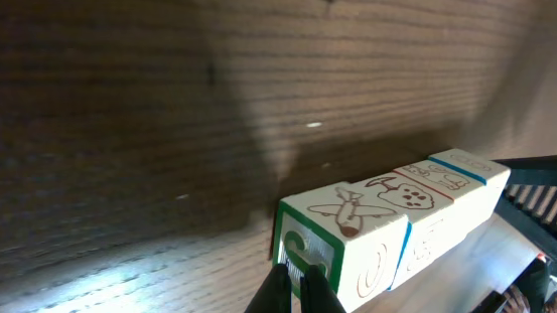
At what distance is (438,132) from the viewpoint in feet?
0.512

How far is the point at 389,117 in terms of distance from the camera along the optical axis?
0.412 ft

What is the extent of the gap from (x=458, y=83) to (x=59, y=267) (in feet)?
0.534

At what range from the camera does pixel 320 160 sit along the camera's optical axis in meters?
0.111

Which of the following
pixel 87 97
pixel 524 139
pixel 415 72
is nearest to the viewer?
pixel 87 97

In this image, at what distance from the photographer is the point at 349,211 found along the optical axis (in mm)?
100

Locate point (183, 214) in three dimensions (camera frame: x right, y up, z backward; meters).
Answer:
(-0.025, -0.015, -0.087)

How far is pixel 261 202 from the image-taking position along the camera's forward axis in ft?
0.336

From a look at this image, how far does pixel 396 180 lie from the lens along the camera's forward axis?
5.06 inches

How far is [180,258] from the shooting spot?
0.302ft

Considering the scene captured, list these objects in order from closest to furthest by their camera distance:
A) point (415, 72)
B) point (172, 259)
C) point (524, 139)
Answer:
point (172, 259)
point (415, 72)
point (524, 139)

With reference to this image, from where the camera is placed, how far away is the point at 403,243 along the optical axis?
10.5cm

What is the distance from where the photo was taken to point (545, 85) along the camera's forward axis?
229mm

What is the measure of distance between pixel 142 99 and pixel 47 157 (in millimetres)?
20

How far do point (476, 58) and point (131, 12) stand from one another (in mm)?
150

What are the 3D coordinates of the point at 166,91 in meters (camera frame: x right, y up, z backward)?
(-0.024, 0.014, -0.072)

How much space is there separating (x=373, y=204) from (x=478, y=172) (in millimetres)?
68

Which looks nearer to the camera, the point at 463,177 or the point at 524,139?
the point at 463,177

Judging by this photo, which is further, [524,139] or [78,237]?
[524,139]

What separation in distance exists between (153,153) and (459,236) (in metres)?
0.125

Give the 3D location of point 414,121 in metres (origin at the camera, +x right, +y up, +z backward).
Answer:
(0.059, 0.015, -0.138)

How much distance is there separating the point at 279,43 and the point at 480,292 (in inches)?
19.13

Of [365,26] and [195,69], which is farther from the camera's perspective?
[365,26]
